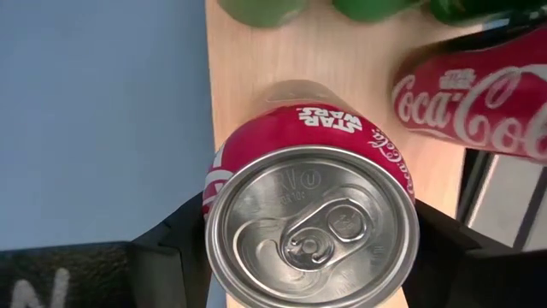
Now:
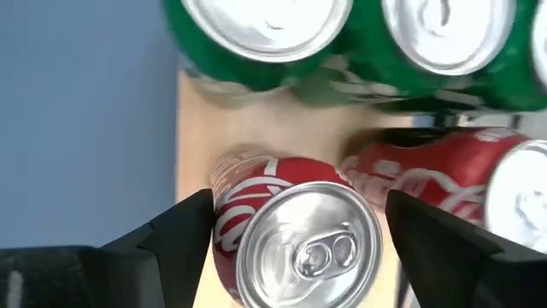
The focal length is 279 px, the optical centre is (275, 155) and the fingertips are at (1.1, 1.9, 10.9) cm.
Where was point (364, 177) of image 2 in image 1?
[423, 97]
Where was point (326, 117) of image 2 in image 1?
[374, 34]
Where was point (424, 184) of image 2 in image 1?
[515, 83]
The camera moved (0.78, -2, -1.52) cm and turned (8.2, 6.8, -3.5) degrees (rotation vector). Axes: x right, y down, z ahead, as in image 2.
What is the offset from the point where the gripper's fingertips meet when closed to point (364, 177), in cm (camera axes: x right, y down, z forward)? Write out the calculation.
In image 1: (423, 97)
Lens distortion: small
Corrected for the turn = (423, 97) rotated by (-8.2, -6.8, 3.5) degrees = (383, 147)
Disparity in y = 147 − 177 = -30 px
Pixels from centre = 147 − 155 = -8 px
Depth = (focal length × move down − pixels from centre × move ahead) / disparity = (279 × (-2) − (-8) × (-1.52)) / (-30) = (-558 − 12.16) / (-30) = -570.16 / (-30) = 19.0 cm
Right of the camera = (x − centre x) × depth / focal length = (364 − 275) × 19.0 / 279 = 6.1 cm
Down from the camera = (y − centre y) × depth / focal length = (177 − 155) × 19.0 / 279 = 1.5 cm
From the fingertips = (right, down, depth) − fingertips = (6.1, 1.5, 19.0) − (1.1, 1.9, 10.9) = (5.0, -0.4, 8.1) cm
Between the fingers? no
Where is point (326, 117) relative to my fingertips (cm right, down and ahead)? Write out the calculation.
In image 1: (374, 34)
Lens distortion: small
Corrected for the turn = (374, 34) rotated by (-8.2, -6.8, 3.5) degrees = (340, 87)
Disparity in y = 87 − 117 = -30 px
Pixels from centre = 87 − 155 = -68 px
Depth = (focal length × move down − pixels from centre × move ahead) / disparity = (279 × (-2) − (-68) × (-1.52)) / (-30) = (-558 − 103.36) / (-30) = -661.36 / (-30) = 22.0 cm
Right of the camera = (x − centre x) × depth / focal length = (326 − 275) × 22.0 / 279 = 4.0 cm
Down from the camera = (y − centre y) × depth / focal length = (117 − 155) × 22.0 / 279 = -3.0 cm
From the fingertips = (right, down, depth) − fingertips = (4.0, -3.0, 22.0) − (1.1, 1.9, 10.9) = (2.9, -4.9, 11.1) cm
Between the fingers? no
